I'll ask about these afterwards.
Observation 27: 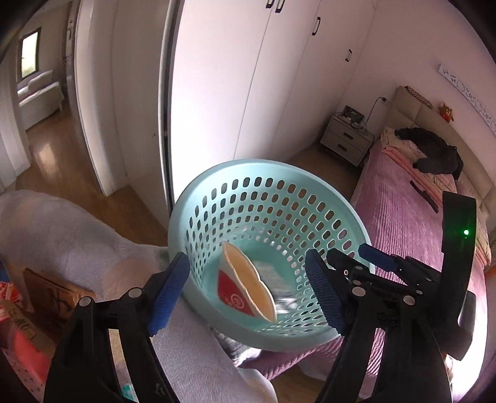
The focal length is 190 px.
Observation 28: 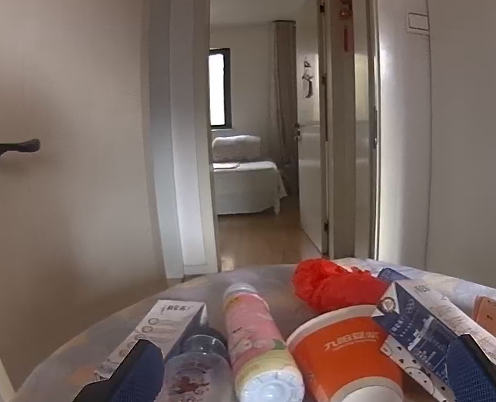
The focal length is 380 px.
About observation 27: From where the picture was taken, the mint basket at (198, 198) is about 21.4 centimetres away.
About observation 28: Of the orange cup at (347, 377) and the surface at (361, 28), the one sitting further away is the surface at (361, 28).
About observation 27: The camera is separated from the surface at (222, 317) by 12.0 centimetres.
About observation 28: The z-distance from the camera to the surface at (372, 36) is 111.3 centimetres.
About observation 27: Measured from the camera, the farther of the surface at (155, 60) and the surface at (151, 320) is the surface at (155, 60).
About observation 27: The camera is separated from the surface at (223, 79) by 49.4 centimetres.
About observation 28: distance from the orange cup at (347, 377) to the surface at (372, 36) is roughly 115.2 centimetres
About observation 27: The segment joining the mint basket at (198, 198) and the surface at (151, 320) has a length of 16.6 centimetres.
